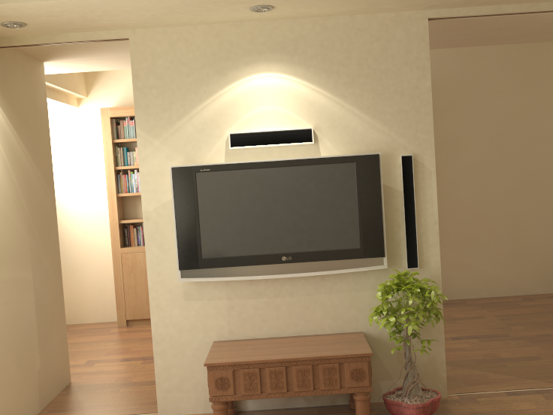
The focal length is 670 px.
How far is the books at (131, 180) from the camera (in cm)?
757.2
